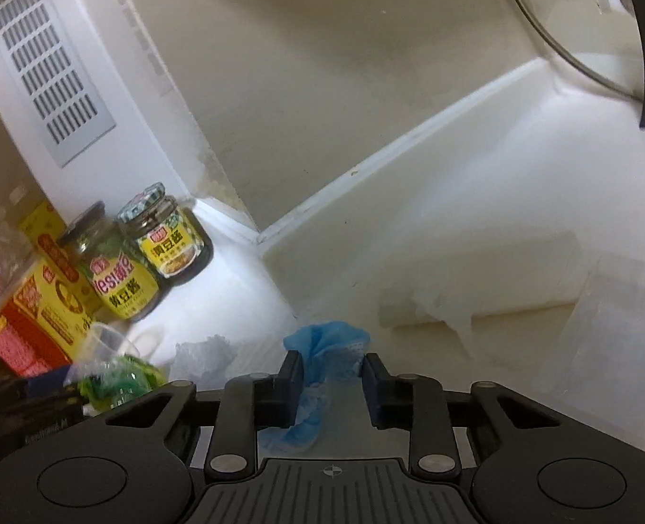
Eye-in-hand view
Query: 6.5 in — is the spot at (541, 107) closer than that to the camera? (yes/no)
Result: No.
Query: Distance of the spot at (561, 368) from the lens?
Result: Close to 13.2 cm.
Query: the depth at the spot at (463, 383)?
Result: 15.2 cm.
